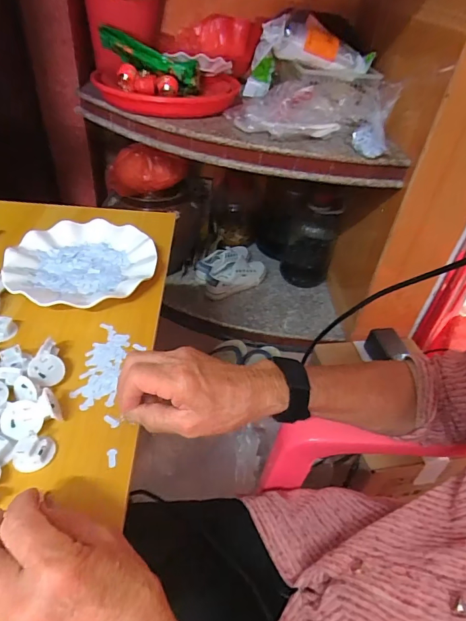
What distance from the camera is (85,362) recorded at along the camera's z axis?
1.394 feet

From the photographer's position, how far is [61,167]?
123.1 cm

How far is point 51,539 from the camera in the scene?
0.23 m

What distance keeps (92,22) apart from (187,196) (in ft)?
1.55

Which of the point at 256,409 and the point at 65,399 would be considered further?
the point at 65,399

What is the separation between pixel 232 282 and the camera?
127.4cm

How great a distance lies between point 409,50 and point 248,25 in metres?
0.38

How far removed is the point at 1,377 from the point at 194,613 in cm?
28.4

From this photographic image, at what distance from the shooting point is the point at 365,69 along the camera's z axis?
2.947ft

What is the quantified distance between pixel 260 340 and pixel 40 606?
102.3cm

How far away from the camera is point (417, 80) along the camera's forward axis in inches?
34.23

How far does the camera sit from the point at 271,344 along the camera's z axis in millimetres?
1207

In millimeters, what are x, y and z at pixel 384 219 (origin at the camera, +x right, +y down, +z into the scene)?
(395, -237, 1057)

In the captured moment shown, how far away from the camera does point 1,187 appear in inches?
47.72

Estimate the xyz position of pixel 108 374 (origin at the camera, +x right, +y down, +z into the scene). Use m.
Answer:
(-0.128, 0.065, 0.413)

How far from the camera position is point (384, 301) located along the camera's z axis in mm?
1056

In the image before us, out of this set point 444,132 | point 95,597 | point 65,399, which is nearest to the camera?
point 95,597

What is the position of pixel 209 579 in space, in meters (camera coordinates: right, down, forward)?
(-0.023, 0.264, 0.396)

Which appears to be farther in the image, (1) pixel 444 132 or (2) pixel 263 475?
(1) pixel 444 132

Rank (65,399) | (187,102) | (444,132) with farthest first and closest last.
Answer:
(187,102) → (444,132) → (65,399)

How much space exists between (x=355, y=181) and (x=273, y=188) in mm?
501

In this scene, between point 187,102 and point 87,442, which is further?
point 187,102

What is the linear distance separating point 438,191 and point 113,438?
2.664ft
